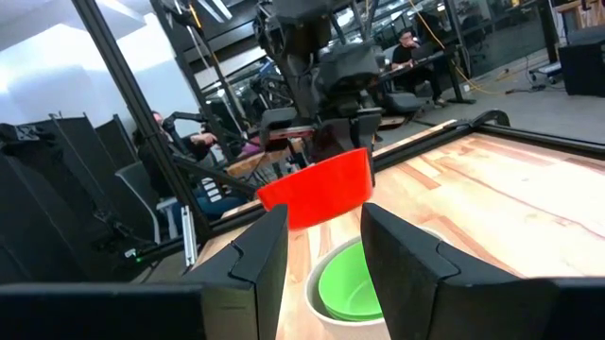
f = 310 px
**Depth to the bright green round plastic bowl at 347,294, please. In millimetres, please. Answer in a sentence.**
The picture puts the bright green round plastic bowl at 347,294 at a depth of 336 mm.

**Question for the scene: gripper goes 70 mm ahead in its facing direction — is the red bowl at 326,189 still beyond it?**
yes

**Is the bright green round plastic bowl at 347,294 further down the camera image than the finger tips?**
Yes.

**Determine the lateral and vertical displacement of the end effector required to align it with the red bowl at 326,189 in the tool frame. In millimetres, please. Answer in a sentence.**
The sideways and vertical offset from the gripper's axis to the red bowl at 326,189 is 9 mm to the right and 46 mm down.

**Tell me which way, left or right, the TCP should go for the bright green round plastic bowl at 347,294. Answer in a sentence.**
Aligning the TCP with the bright green round plastic bowl at 347,294 requires a shift to the right.

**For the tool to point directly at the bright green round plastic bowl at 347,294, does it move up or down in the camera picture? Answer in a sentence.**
In the wrist camera frame, the gripper points at the bright green round plastic bowl at 347,294 by going down.

